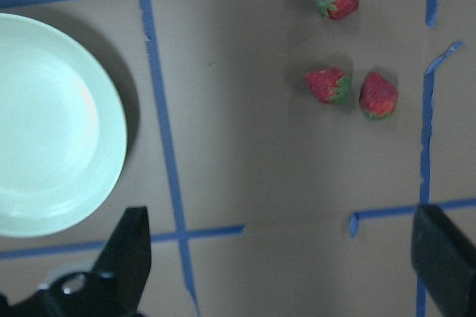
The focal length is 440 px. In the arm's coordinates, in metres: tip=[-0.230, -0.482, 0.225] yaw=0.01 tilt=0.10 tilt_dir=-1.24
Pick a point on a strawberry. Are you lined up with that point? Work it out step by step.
Strawberry: at (337, 1)
Where the gripper would land: (258, 76)
Error right in the image ≈ 0.061 m
Error up in the image ≈ 0.065 m
Image right, in the arm's axes = (cos(yaw), sin(yaw)) = (cos(0.01), sin(0.01)) = (1.000, 0.010)
Image up, in the arm's axes = (-sin(yaw), cos(yaw)) = (-0.010, 1.000)
Move = error right * image right + error up * image up = 0.061 * (1.000, 0.010) + 0.065 * (-0.010, 1.000) = (0.060, 0.066) m
Target = tip + move = (-0.230, -0.482) + (0.060, 0.066) = (-0.170, -0.416) m
Length of the move = sqrt(0.060^2 + 0.066^2) = 0.089 m
Lined up (within 0.02 m)? 0.089 >= 0.02, so no
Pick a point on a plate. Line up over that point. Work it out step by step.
Plate: at (33, 124)
Where the gripper would land: (258, 76)
Error right in the image ≈ -0.199 m
Error up in the image ≈ -0.036 m
Image right, in the arm's axes = (cos(yaw), sin(yaw)) = (cos(0.01), sin(0.01)) = (1.000, 0.010)
Image up, in the arm's axes = (-sin(yaw), cos(yaw)) = (-0.010, 1.000)
Move = error right * image right + error up * image up = -0.199 * (1.000, 0.010) + (-0.036) * (-0.010, 1.000) = (-0.199, -0.038) m
Target = tip + move = (-0.230, -0.482) + (-0.199, -0.038) = (-0.429, -0.520) m
Length of the move = sqrt((-0.199)^2 + (-0.038)^2) = 0.203 m
Lined up already (within 0.02 m)? 0.203 >= 0.02, so no
